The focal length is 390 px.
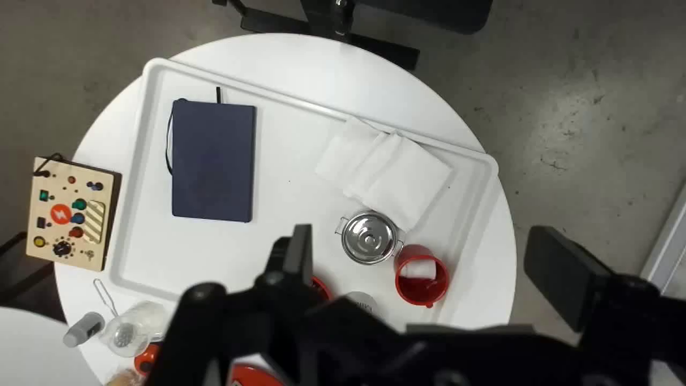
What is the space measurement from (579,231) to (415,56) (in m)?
0.93

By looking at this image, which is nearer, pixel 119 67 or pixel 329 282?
pixel 329 282

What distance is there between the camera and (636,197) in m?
1.49

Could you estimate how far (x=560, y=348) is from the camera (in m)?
0.09

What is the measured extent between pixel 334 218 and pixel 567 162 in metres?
1.14

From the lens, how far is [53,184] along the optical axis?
2.356 ft

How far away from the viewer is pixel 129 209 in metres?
0.74

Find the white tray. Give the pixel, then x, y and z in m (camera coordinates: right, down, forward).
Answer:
(295,161), at (-0.090, -0.060, 0.728)

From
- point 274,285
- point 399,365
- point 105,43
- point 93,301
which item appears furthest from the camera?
point 105,43

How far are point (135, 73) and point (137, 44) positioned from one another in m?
0.10

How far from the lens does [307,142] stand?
72.0 cm

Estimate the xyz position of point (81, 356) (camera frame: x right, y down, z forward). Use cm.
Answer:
(-60.7, 37.6, 91.2)

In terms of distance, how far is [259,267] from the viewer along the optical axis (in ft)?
2.52

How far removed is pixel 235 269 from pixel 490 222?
0.50 metres

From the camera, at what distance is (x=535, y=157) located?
1478 millimetres

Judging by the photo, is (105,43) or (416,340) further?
(105,43)

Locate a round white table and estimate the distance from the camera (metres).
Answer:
(332,70), 0.695 metres

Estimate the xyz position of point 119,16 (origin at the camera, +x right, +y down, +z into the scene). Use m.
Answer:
(-0.822, -0.652, 1.447)

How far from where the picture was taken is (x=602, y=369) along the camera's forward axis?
0.07 m
